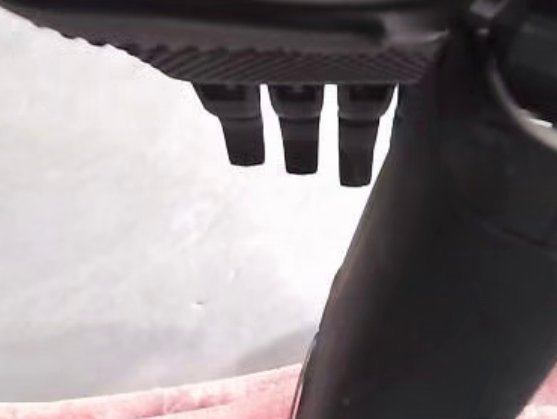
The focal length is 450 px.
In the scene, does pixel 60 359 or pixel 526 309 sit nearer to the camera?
pixel 526 309

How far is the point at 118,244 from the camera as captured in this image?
1.073 feet

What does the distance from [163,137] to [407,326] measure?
329mm

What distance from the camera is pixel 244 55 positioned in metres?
0.074

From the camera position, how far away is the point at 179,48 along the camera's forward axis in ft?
0.230

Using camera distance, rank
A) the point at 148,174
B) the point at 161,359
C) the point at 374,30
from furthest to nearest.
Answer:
1. the point at 148,174
2. the point at 161,359
3. the point at 374,30

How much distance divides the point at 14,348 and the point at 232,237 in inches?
5.60

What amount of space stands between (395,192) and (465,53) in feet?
0.066

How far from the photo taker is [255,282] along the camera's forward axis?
0.311 meters

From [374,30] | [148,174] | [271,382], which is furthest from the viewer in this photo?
[148,174]

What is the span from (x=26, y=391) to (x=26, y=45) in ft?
0.911

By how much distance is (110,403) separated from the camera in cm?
21.8

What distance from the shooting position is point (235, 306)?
0.304m

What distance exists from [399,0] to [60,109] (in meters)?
0.381

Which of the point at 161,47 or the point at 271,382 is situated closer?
the point at 161,47

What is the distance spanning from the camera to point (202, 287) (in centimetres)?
31.1

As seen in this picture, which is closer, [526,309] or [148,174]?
[526,309]

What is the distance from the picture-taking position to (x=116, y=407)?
0.216 m

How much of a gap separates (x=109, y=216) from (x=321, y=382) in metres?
0.282

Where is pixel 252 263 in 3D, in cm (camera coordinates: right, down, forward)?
(-1.7, 3.7, 31.7)

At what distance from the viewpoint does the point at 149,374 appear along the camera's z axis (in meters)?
0.287

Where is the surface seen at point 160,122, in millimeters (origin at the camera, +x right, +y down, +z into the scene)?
(-89, -67, 374)

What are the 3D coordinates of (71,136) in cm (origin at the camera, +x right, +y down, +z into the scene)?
(-15.1, -5.5, 37.1)
